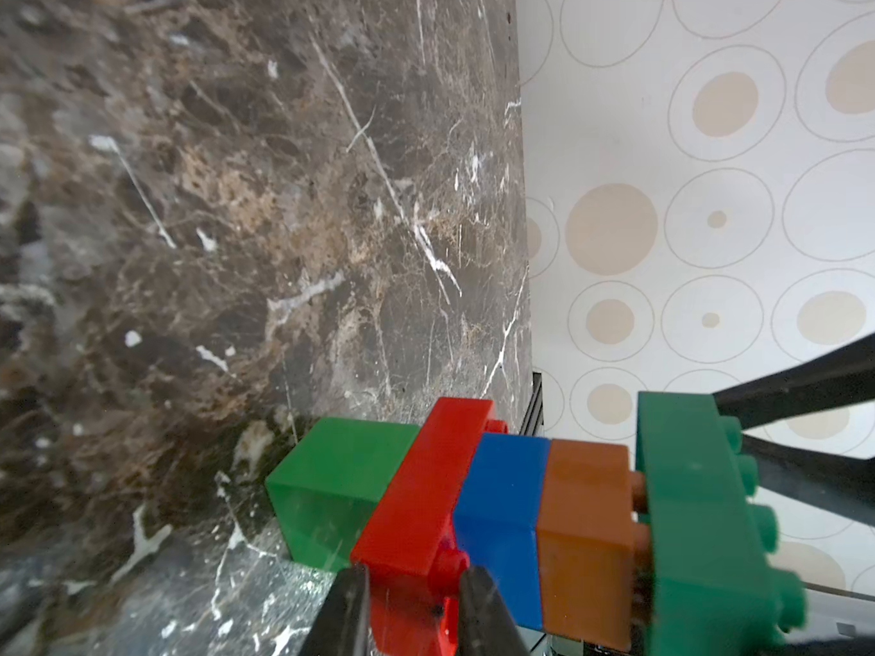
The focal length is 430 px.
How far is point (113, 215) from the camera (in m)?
0.088
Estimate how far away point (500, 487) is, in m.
0.107
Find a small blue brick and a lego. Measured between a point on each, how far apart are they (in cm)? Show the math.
Small blue brick: at (502, 491), depth ≈ 10.6 cm
Lego: at (592, 539), depth ≈ 9.1 cm
Difference across the image ≈ 1.7 cm
Depth difference = 10.6 - 9.1 = 1.5 cm
Total distance = √(difference across the image² + depth difference²) = √(1.7² + 1.5²) = 2.3 cm
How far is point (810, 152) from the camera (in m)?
0.454
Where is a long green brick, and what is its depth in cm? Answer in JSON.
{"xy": [327, 485], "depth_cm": 12.2}
